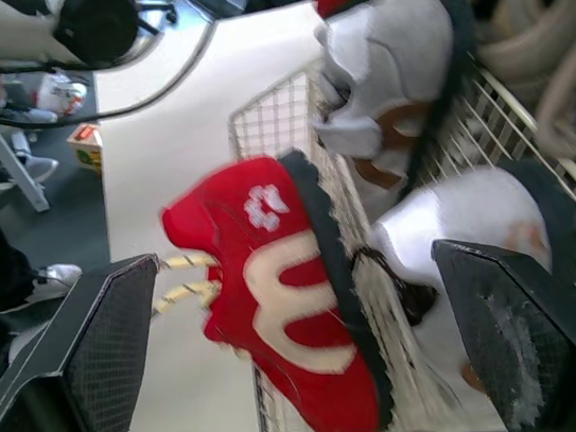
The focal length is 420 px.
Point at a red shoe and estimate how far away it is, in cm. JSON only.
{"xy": [286, 307], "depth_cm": 17.0}
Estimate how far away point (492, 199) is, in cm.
14.2
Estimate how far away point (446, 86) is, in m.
0.19
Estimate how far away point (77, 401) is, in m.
0.06
